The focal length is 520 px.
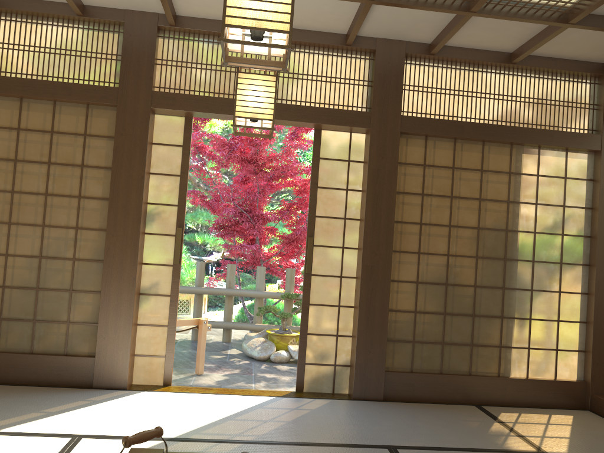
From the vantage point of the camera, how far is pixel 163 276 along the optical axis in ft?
14.2

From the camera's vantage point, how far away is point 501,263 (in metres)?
4.50

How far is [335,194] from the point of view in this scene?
4.49 meters

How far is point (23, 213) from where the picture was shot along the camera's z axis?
413 cm

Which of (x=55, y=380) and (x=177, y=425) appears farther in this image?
(x=55, y=380)

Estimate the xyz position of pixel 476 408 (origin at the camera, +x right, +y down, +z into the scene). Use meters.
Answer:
(1.41, 1.47, 4.23)

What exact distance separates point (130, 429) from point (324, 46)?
10.6 ft

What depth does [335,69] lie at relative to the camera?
4419 mm

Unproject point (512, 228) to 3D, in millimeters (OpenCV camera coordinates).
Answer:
(1820, 18, 4527)

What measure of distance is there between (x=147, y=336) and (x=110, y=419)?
974 millimetres

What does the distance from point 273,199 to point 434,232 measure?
647 centimetres

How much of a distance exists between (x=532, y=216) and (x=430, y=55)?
164cm

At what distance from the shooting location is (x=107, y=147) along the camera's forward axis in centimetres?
421

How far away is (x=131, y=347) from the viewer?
4.11 m

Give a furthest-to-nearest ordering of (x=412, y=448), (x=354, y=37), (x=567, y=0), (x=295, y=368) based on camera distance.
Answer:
1. (x=295, y=368)
2. (x=354, y=37)
3. (x=567, y=0)
4. (x=412, y=448)

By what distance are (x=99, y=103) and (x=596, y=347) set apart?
459 centimetres

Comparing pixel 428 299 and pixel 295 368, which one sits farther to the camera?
pixel 295 368

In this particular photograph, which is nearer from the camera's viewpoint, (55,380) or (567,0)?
(567,0)

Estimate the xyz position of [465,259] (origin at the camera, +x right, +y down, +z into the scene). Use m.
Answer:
(1.40, 0.28, 4.47)

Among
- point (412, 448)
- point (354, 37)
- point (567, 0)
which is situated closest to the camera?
point (412, 448)

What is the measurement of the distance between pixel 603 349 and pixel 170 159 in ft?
13.2

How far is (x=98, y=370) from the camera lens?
405 centimetres

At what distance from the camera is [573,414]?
426 centimetres
